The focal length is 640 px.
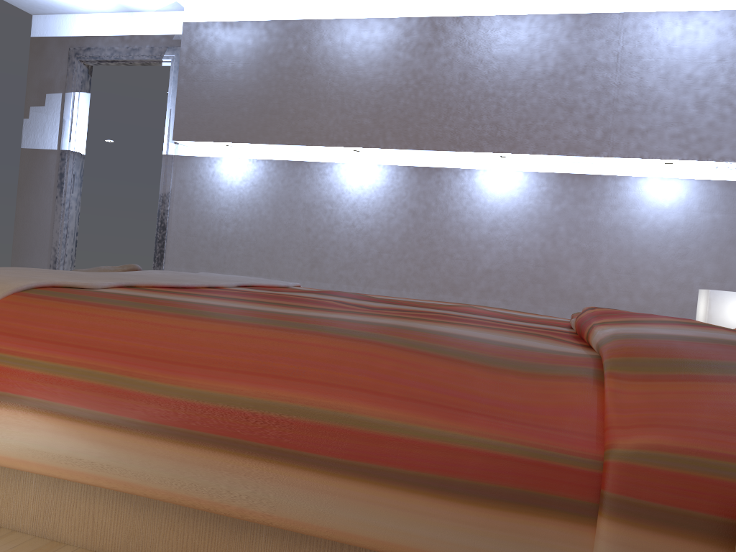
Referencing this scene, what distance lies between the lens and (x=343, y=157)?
4.36m

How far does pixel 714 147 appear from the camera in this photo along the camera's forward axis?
11.5 ft

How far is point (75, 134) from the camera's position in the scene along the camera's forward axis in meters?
5.03

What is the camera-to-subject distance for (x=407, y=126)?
4004mm

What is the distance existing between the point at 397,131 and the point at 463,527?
329cm

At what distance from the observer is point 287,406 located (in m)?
1.10

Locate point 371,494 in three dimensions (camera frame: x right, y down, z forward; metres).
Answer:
(0.01, 0.36, 1.04)

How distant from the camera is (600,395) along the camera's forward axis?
1035 mm

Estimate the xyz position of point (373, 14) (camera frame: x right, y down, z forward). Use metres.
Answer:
(0.03, -1.68, 4.08)

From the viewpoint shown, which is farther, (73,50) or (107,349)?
(73,50)

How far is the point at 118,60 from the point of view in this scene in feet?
16.1

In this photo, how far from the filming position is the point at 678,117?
356cm

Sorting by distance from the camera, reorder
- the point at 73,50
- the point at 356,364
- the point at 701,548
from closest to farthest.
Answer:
1. the point at 701,548
2. the point at 356,364
3. the point at 73,50

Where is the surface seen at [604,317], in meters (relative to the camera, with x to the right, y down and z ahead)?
(0.57, 0.10, 1.54)

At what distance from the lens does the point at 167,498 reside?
3.79ft

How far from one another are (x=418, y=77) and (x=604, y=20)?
1.12m

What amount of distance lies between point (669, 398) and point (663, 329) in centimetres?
32

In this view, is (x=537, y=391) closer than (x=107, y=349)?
Yes

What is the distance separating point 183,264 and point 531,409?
4014mm

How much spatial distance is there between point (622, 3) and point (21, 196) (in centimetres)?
459

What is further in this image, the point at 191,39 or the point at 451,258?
the point at 191,39

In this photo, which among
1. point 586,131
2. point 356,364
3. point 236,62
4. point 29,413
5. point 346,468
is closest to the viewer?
point 346,468

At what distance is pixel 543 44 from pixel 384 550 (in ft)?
11.3
